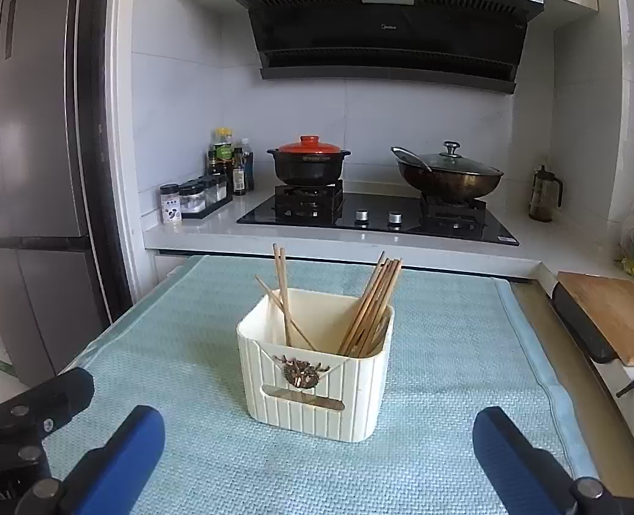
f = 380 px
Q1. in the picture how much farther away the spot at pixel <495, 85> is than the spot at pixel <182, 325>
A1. Looks like 45.4 centimeters.

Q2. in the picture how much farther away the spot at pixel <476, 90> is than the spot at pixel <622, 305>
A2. Looks like 65.3 centimeters.

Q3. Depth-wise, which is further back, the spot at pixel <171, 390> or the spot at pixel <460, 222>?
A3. the spot at pixel <460, 222>

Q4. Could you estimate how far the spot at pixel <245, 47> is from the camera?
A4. The depth is 128.5 centimeters.

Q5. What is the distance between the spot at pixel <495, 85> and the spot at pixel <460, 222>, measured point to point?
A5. About 54.7 centimeters.

